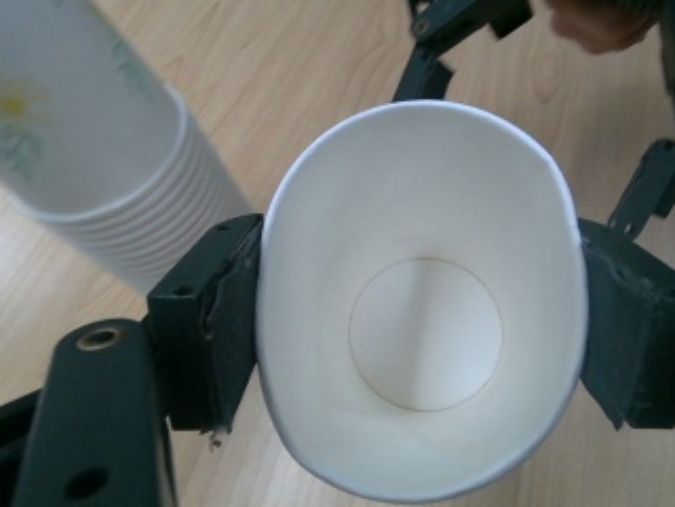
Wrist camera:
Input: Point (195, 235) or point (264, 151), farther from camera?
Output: Point (264, 151).
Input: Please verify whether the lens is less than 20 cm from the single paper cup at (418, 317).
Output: Yes.
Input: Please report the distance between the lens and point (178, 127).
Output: Approx. 17.9 cm.
